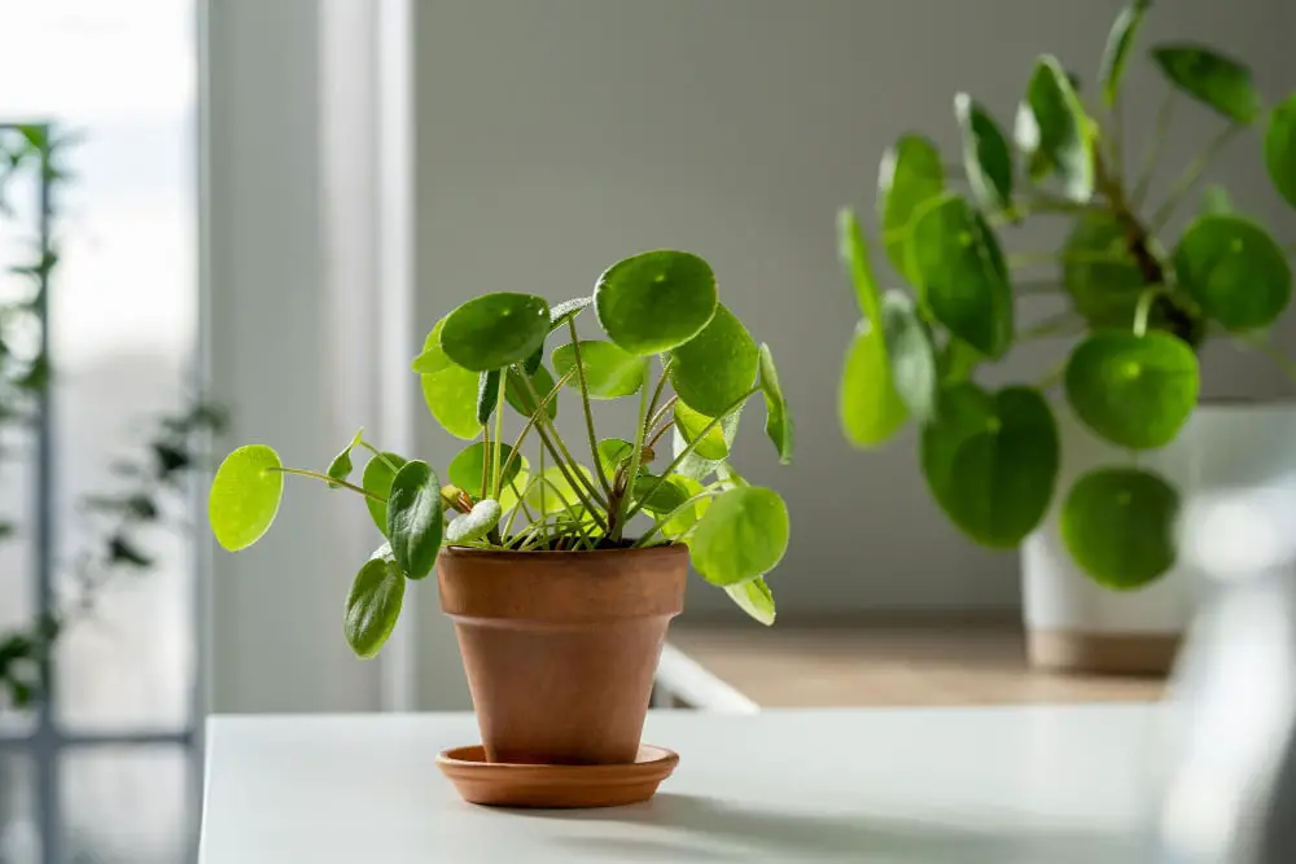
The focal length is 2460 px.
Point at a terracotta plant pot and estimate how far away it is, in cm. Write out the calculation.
Pixel: (561, 647)
Edge pixels: (481, 732), (678, 545)
Span in the image = √((678 - 481)² + (732 - 545)²) = 272 px
Actual span ≈ 13.2 cm
Distance from the camera = focal length · actual span / span in the image = 2460 · 13.2 / 272 = 119.4 cm
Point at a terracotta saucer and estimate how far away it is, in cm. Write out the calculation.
Pixel: (556, 780)
Edge pixels: (442, 772), (665, 777)
Span in the image = √((665 - 442)² + (777 - 772)²) = 223 px
Actual span ≈ 10.8 cm
Distance from the camera = focal length · actual span / span in the image = 2460 · 10.8 / 223 = 119.1 cm
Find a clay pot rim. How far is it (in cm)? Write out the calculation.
Pixel: (565, 553)
Edge pixels: (441, 553), (687, 551)
Span in the image = √((687 - 441)² + (553 - 551)²) = 246 px
Actual span ≈ 12.1 cm
Distance from the camera = focal length · actual span / span in the image = 2460 · 12.1 / 246 = 121.0 cm
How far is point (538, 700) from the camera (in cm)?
119.9
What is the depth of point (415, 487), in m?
1.14
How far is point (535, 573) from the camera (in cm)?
117.9
